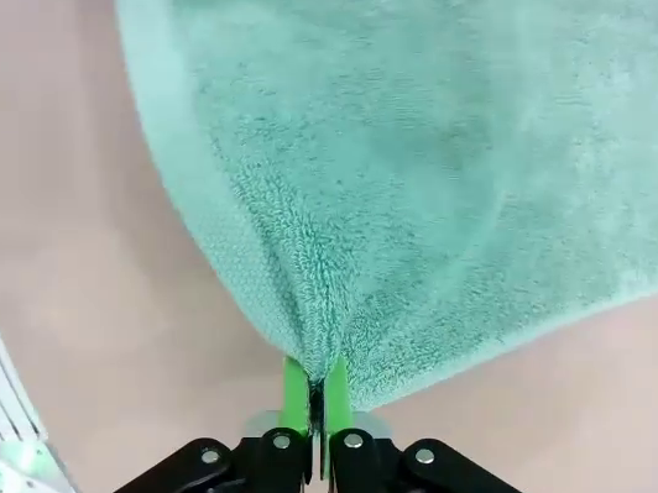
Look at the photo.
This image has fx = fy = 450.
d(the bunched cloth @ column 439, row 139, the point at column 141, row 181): 13 cm.
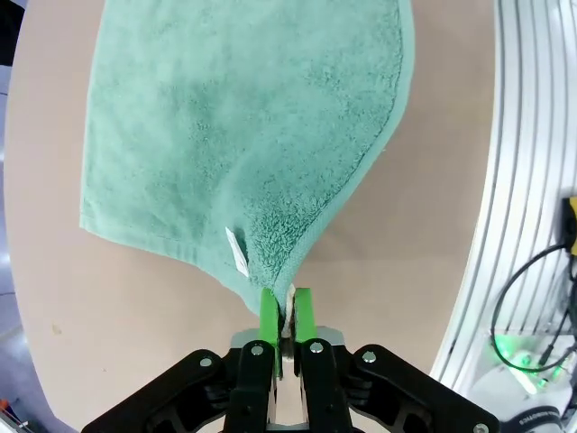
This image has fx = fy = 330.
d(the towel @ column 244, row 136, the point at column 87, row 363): 40 cm.
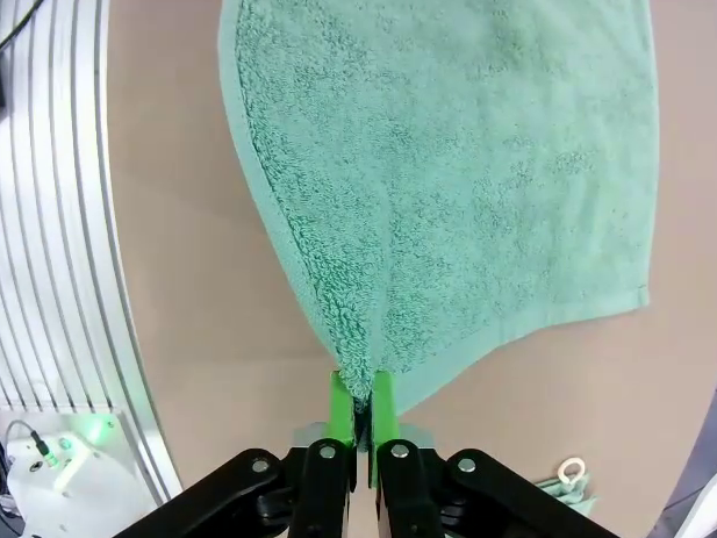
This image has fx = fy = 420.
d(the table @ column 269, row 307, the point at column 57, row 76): 34 cm.
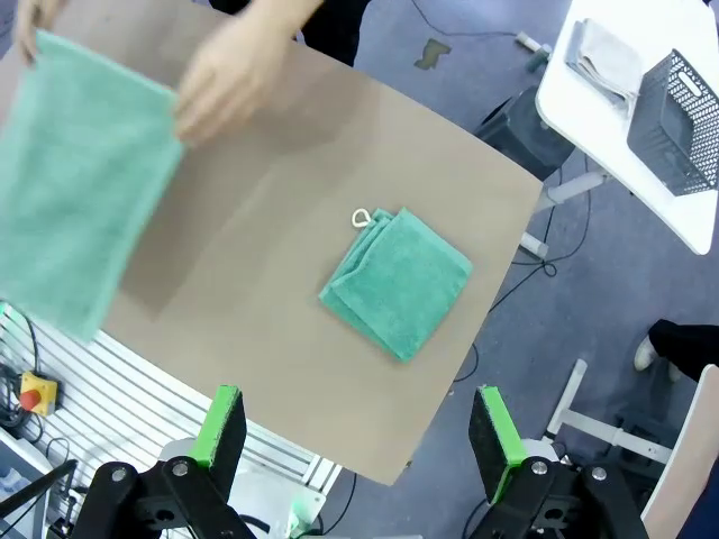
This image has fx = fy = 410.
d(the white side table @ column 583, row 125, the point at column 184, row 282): 82 cm.
